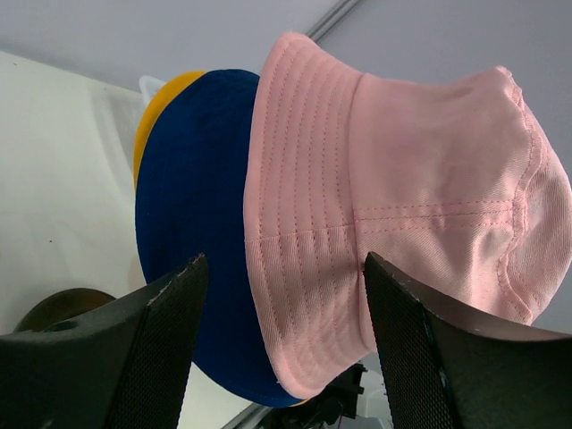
Q: Is it the case that the spot at pixel x=125, y=258 lies farther from the camera than the spot at pixel x=166, y=38?
A: no
Q: Is it the case that the spot at pixel x=99, y=387 lies farther from the camera than the spot at pixel x=441, y=112?
A: no
Q: Is it the case that the spot at pixel x=50, y=97 lies farther from the camera than the spot at pixel x=266, y=163?
A: yes
Q: Compute the depth of the spot at pixel x=254, y=21 in camera coordinates. [centimetres]
A: 82.5 cm
Q: The spot at pixel x=166, y=38 and the spot at pixel x=99, y=387: distance in centimetres?
A: 82.9 cm
